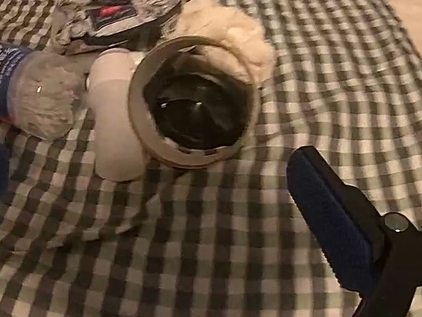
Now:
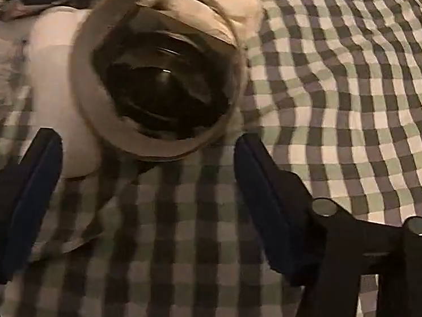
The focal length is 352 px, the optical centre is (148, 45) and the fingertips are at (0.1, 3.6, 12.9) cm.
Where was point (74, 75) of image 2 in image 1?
[130, 104]
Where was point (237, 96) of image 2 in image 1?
[250, 123]
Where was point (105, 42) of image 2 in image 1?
[154, 80]
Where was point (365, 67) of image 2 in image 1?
[357, 104]
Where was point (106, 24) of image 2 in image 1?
[155, 66]
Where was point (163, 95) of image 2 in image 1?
[194, 121]
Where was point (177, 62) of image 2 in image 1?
[207, 96]
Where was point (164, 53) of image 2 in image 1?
[197, 89]
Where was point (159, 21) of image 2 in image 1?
[195, 64]
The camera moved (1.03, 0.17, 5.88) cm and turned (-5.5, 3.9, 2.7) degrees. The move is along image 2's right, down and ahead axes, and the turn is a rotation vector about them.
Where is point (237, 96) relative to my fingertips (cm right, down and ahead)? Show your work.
Same point in image 1: (250, 123)
Lens distortion: too large to triangulate
Estimated depth ≈ 16.8 cm
Right of the camera ≈ 4.4 cm
Down from the camera ≈ 2.5 cm
From the fingertips = (right, down, depth) - fingertips = (4.4, 2.5, 16.8) - (0.1, 3.6, 12.9) = (4.3, -1.1, 3.9) cm
Between the fingers? no
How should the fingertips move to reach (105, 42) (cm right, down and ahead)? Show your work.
Same point in image 1: (154, 80)
Lens distortion: small
Corrected for the turn = (154, 80) rotated by (5.5, -3.9, -2.7) degrees = (131, 46)
Disparity in x = 131 - 105 = 26 px
Pixels from centre = 131 - 148 = -17 px
Depth = (focal length · move right - pixels from centre · move ahead) / disparity = (352 · 1.03 - (-17) · 5.88) / 26 = (362.56 - (-99.96)) / 26 = 462.52 / 26 = 17.8 cm
Right of the camera = (x - centre x) · depth / focal length = (105 - 148) · 17.8 / 352 = -2.2 cm
Down from the camera = (y - centre y) · depth / focal length = (42 - 45) · 17.8 / 352 = -0.2 cm
From the fingertips = (right, down, depth) - fingertips = (-2.2, -0.2, 17.8) - (0.1, 3.6, 12.9) = (-2.3, -3.8, 4.9) cm
Between the fingers? no
